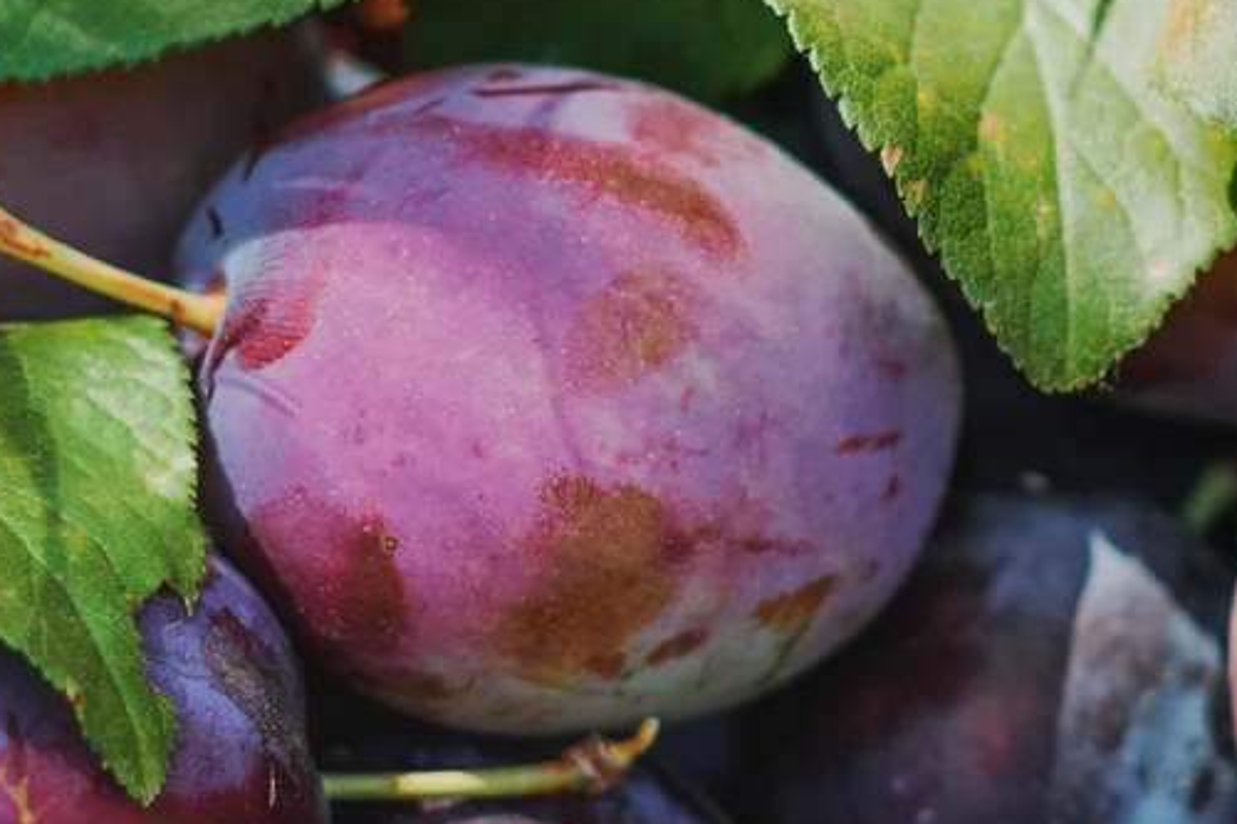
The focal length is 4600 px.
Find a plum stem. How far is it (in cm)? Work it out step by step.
Pixel: (503, 783)
Edges: (325, 793), (649, 751)
Size in pixels = √((649 − 325)² + (793 − 751)²) = 327 px
Actual size ≈ 2.0 cm
Depth = focal length × actual size / size in pixels = 4600 × 2.0 / 327 = 28.1 cm
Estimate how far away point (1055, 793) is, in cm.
30.0
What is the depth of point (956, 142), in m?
0.284
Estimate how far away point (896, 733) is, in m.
0.301
